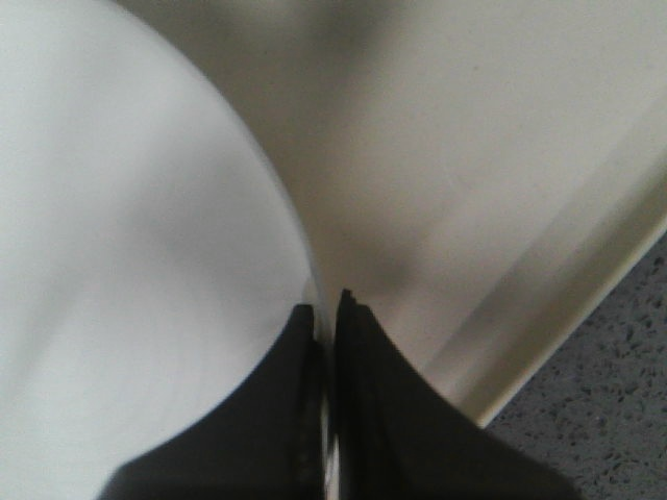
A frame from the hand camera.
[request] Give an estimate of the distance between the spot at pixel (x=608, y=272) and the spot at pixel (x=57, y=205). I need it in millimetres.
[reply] 154 mm
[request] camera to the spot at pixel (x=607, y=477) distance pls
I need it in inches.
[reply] 6.0 in
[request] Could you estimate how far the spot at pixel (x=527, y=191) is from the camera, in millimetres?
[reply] 137 mm
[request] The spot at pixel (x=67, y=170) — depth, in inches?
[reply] 5.7 in
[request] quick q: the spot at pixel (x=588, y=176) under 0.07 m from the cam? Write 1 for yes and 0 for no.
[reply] 0
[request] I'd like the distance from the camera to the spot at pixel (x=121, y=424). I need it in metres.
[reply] 0.156 m
